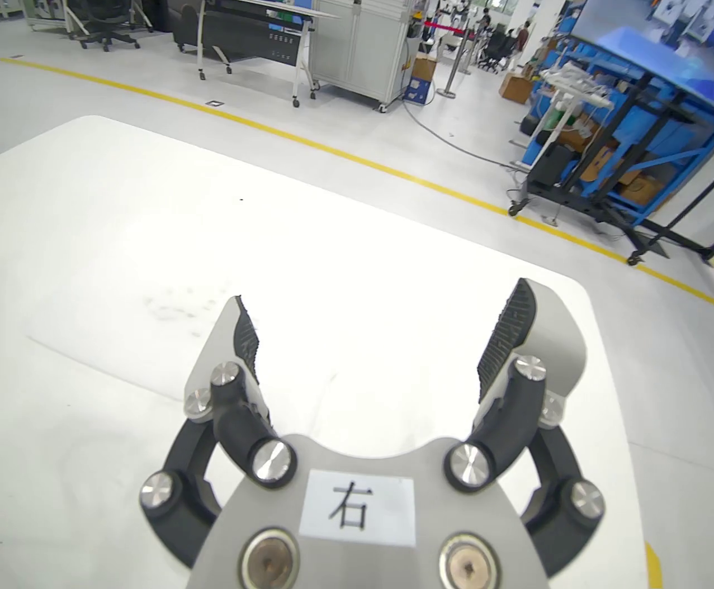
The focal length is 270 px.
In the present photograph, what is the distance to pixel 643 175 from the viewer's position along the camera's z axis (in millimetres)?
1711

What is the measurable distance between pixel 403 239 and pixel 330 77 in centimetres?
285.1

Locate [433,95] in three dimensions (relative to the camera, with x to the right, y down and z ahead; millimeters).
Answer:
(914, -2377, 3001)

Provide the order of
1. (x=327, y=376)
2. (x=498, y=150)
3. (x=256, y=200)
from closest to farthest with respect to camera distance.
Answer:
(x=327, y=376), (x=256, y=200), (x=498, y=150)

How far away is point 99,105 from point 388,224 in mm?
2760

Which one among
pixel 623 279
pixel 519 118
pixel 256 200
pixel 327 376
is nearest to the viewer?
pixel 327 376

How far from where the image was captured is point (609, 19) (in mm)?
1067

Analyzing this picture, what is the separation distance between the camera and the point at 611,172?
1.703 metres

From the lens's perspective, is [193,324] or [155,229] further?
[155,229]

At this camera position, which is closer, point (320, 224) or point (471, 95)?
point (320, 224)

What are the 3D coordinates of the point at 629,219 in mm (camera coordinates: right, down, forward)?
(2027, -550, 1833)

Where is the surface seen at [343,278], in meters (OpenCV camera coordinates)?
(-0.016, -0.022, 0.344)

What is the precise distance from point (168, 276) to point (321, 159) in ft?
5.725

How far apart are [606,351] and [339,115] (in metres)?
2.494

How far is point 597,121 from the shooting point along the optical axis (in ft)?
5.635

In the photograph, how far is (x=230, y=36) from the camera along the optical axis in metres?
2.059

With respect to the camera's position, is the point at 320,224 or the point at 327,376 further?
the point at 320,224

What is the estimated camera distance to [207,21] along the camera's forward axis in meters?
2.012

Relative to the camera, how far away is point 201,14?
6.488 feet

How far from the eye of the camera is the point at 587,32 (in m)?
1.135

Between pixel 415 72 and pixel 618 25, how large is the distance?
1977mm

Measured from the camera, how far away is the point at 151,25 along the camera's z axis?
2.909 m

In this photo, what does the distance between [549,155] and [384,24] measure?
173.7cm
